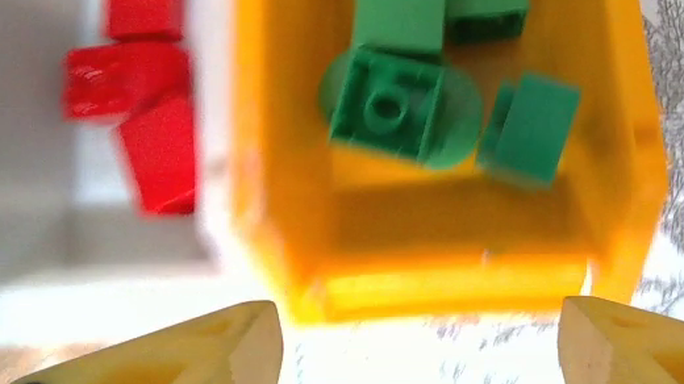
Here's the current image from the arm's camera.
sideways offset of the orange-yellow bin at column 443, row 292 from fingertips = right 0.9 centimetres
side shift to align with the white bin at column 42, row 193 = left 15.7 centimetres
